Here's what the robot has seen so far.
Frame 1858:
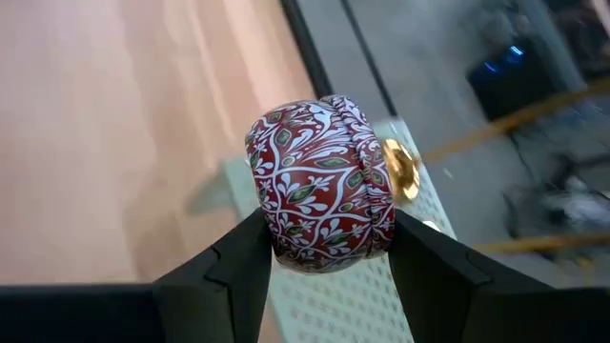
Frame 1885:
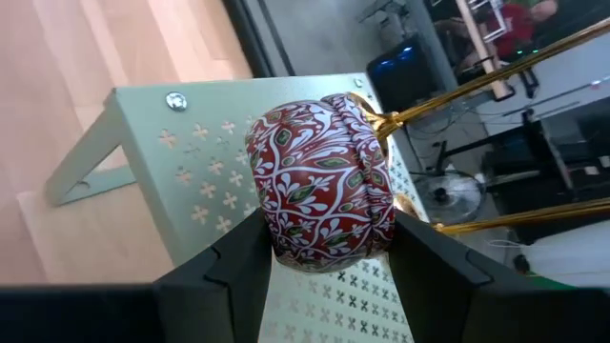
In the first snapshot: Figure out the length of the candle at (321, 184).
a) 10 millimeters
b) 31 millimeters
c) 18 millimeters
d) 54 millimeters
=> d)
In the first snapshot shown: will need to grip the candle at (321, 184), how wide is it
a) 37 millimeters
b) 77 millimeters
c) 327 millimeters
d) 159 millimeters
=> a)
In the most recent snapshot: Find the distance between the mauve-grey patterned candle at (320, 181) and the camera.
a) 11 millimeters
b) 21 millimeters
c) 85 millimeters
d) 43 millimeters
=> c)
